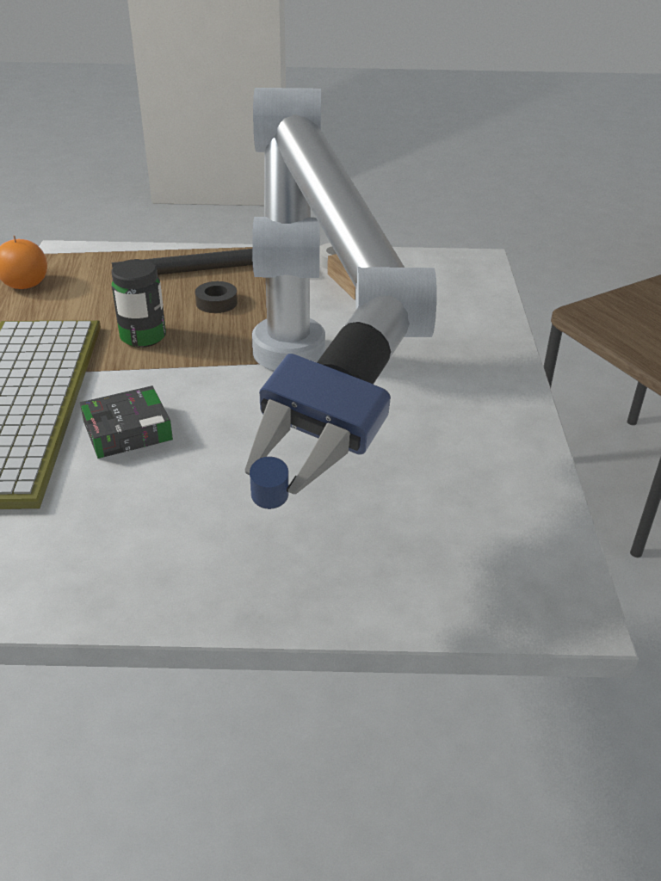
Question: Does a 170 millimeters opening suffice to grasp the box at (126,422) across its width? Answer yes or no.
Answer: Yes

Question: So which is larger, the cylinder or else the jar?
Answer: The jar

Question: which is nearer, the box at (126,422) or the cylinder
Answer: The cylinder

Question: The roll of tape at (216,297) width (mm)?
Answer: 57 millimeters

